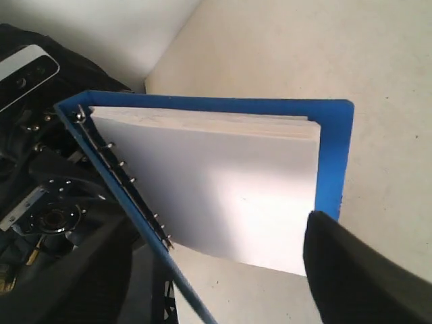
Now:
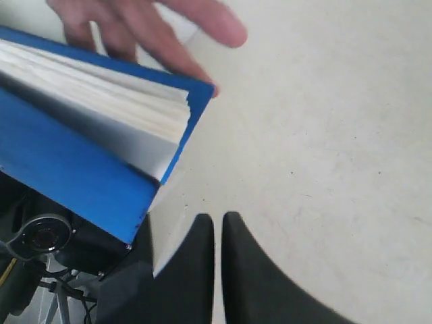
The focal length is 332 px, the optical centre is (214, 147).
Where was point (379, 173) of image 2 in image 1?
[416, 137]
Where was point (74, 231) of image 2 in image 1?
[84, 211]
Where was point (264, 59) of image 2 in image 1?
[279, 17]
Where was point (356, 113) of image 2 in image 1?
[387, 70]
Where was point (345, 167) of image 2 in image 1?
[374, 133]
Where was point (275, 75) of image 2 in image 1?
[292, 34]
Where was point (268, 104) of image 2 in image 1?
[284, 67]
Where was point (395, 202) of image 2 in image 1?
out of view
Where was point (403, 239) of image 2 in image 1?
out of view
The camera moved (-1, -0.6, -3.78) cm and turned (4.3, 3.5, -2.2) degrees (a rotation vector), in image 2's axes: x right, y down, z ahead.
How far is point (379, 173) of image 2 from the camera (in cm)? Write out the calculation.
Match in image 1: (416, 137)
Lens distortion: small
Without the rotation = (416, 137) rotated by (-4.3, -3.5, 2.2) degrees = (389, 169)
Parallax in x = 389 - 379 = 10 px
Pixels from centre = 389 - 214 = 175 px
Depth = (focal length * move right - pixels from centre * move ahead) / parallax = (332 * (-1) - 175 * (-3.78)) / 10 = (-332 - (-661.5)) / 10 = 329.5 / 10 = 33.0 cm
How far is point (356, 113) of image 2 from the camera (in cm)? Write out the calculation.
Match in image 1: (387, 70)
Lens distortion: small
Without the rotation = (387, 70) rotated by (-4.3, -3.5, 2.2) degrees = (362, 104)
Parallax in y = 104 - 113 = -9 px, too small to triangulate
Depth ≈ 37.9 cm
